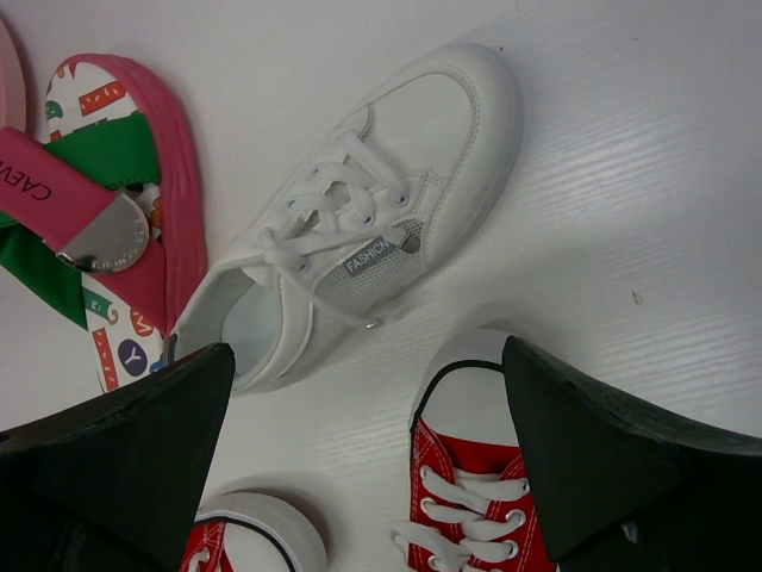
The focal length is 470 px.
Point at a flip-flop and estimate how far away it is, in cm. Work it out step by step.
Pixel: (120, 134)
Edges: (51, 249), (194, 167)
Apparent size = sqrt((194 - 51)**2 + (249 - 167)**2) = 165 px
Actual size ~ 9.8 cm
Distance from the camera = focal length * actual size / apparent size = 470 * 9.8 / 165 = 27.9 cm
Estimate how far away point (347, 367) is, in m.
0.304
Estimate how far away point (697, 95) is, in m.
0.221
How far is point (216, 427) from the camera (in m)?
0.133
